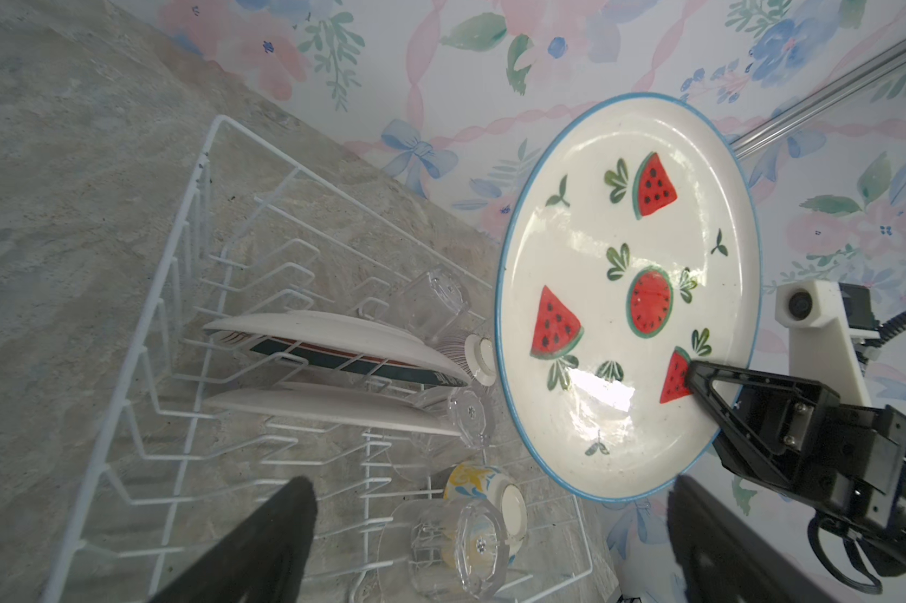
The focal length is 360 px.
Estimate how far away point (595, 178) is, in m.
0.19
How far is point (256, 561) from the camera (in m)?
0.07
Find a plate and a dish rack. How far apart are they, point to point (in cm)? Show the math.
Plate: pixel (628, 274), depth ≈ 20.9 cm
Dish rack: pixel (274, 243), depth ≈ 39.6 cm
Offset across the image ≈ 31.8 cm
Depth offset = 39.6 - 20.9 = 18.7 cm
Straight-line distance = √(offset across the image² + depth offset²) = √(31.8² + 18.7²) = 36.9 cm
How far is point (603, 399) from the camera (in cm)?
20.6
